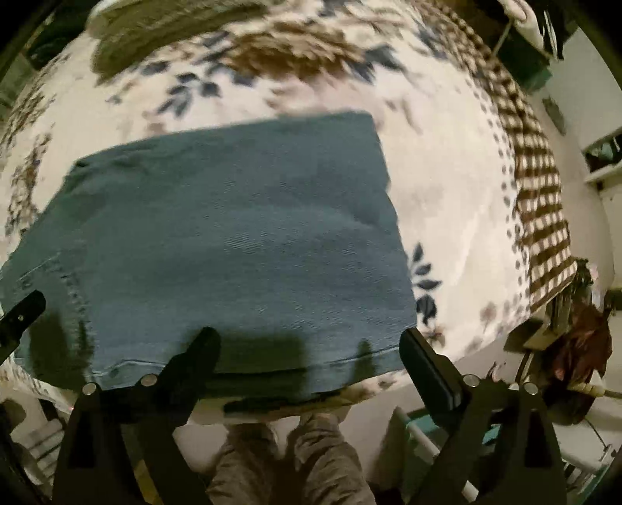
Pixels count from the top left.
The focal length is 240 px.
<question>What distance is there between the spot at (131,310) and the spot at (243,226) (inches)?</question>
<answer>2.9</answer>
<question>The spot at (489,236) is how far from the camera (inches)?</question>
<answer>5.3</answer>
<question>How far does the camera sit from the spot at (417,225) (inches)?</question>
<answer>5.0</answer>
